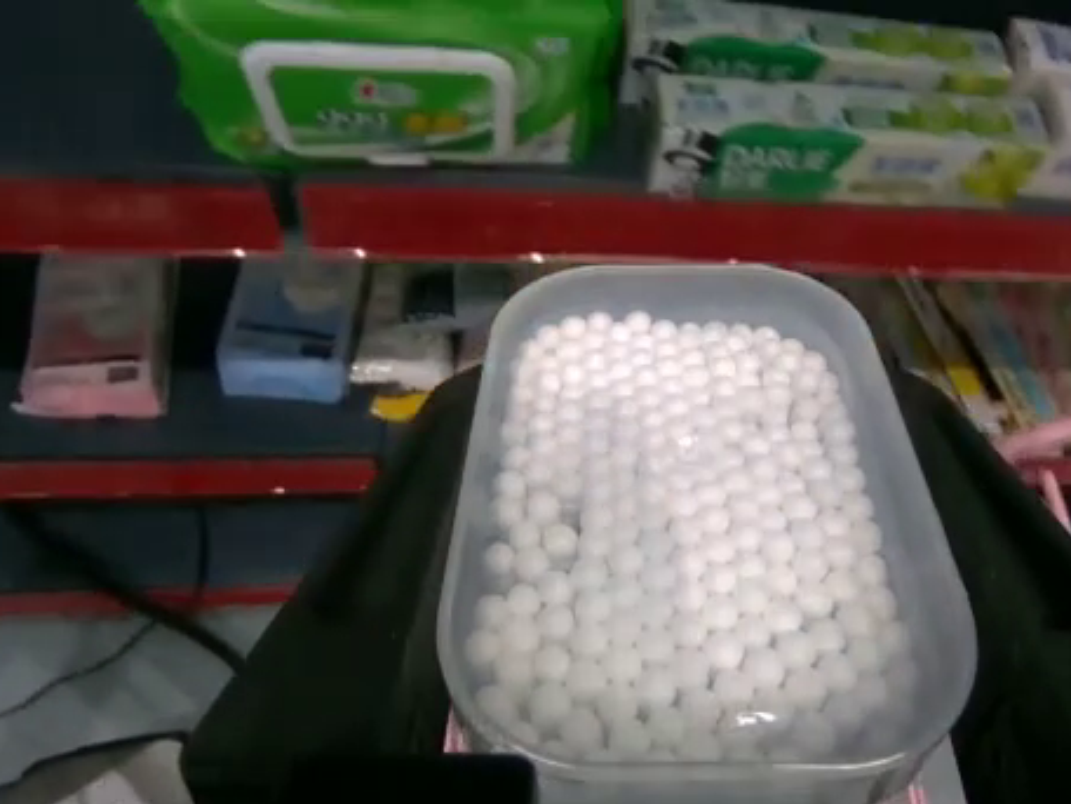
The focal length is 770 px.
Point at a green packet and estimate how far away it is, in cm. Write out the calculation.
Position in the image: (322, 81)
Edges: (182, 83), (604, 83)
Size in pixels = 604 - 182 = 422 px
Physical size ≈ 19.0 cm
Distance = focal length · physical size / size in pixels = 770 · 19.0 / 422 = 34.7 cm
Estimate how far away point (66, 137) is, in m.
0.384
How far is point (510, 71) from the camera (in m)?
0.339
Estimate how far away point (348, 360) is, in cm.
76.7
